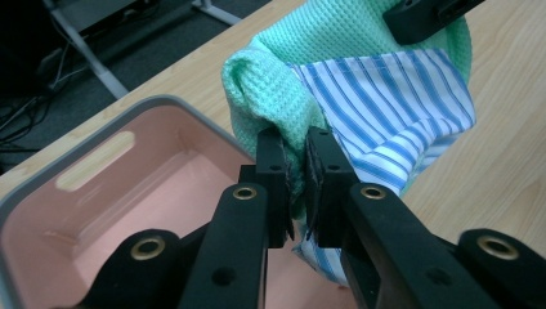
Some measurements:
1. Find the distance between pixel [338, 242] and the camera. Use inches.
Looks like 3.5 in.
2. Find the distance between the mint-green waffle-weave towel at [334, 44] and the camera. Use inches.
Looks like 5.3 in.
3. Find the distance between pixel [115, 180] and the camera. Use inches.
Looks like 11.9 in.
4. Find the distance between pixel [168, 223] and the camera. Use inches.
Looks like 11.7 in.
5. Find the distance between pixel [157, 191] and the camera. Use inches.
Looks like 12.6 in.
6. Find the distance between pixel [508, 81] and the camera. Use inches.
Looks like 14.1 in.
